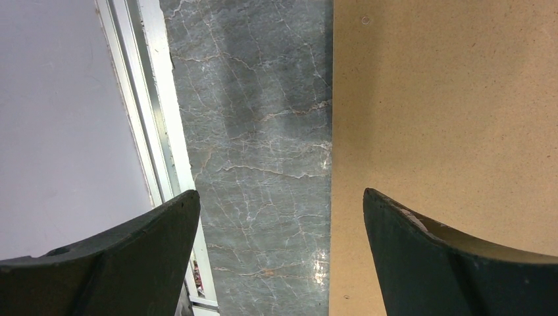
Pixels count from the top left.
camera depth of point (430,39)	12.9cm
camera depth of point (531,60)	12.5cm
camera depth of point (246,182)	19.7cm
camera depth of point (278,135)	17.4cm
